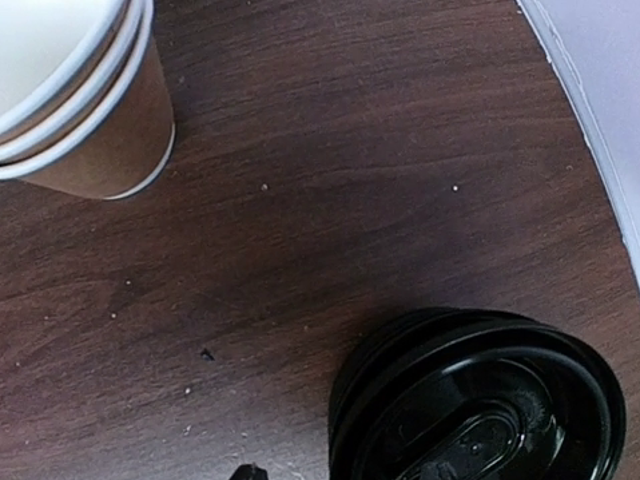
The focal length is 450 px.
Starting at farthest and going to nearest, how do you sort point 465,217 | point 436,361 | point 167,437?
1. point 465,217
2. point 167,437
3. point 436,361

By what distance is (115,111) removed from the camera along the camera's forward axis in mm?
116

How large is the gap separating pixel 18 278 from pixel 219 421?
121 millimetres

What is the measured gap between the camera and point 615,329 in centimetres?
20.5

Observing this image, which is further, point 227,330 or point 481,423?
point 227,330

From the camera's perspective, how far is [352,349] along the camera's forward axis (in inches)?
7.71

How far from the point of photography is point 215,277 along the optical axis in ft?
0.645

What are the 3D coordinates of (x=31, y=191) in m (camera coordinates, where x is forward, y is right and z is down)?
(0.196, -0.145, -0.024)

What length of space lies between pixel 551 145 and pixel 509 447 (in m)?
0.163

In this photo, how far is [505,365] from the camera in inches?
4.65

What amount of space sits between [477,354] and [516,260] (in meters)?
0.113

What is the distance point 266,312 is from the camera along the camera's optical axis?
19.6 cm

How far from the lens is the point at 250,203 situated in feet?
0.663

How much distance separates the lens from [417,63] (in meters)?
0.217

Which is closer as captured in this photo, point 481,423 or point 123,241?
point 481,423

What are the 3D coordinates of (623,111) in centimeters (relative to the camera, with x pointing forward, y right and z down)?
(24.5, 20.0, -8.6)

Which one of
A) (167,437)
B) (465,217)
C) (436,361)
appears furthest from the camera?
(465,217)

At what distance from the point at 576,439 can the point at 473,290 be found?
0.096m

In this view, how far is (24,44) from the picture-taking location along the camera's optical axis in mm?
84

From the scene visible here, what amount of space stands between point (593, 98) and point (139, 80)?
290mm

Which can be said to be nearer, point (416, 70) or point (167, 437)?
point (167, 437)

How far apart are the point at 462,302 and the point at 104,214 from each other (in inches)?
6.79

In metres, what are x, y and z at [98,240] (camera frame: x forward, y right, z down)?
(0.195, -0.104, 0.000)
